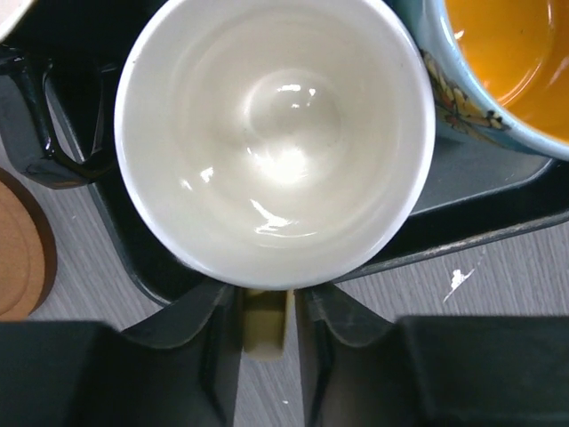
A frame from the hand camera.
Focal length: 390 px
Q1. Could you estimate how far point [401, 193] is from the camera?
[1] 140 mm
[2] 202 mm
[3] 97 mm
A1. 3

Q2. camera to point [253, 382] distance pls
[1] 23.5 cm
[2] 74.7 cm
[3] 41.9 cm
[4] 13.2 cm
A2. 1

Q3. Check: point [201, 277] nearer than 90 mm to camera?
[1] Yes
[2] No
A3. 2

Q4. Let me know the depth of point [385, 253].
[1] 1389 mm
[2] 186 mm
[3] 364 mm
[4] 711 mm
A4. 2

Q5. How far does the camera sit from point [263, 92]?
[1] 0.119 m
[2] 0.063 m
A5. 1

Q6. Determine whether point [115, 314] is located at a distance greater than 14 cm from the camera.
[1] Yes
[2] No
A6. 1

